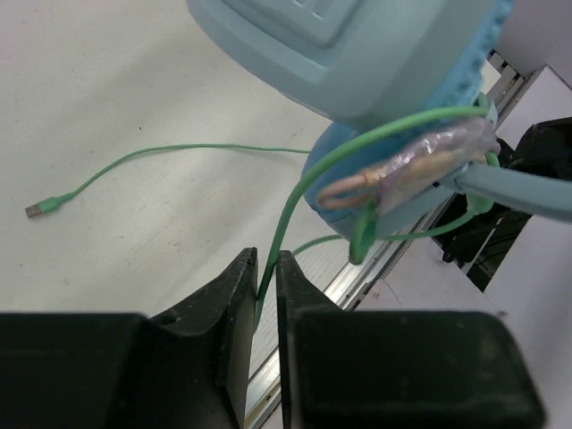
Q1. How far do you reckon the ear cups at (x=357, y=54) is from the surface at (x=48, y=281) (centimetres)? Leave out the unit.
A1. 37.0

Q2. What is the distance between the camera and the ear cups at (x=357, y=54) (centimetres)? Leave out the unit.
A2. 8.6

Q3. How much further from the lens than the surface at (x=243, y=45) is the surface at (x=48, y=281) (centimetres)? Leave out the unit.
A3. 23.7

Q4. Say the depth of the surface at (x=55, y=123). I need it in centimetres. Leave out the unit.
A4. 37.6

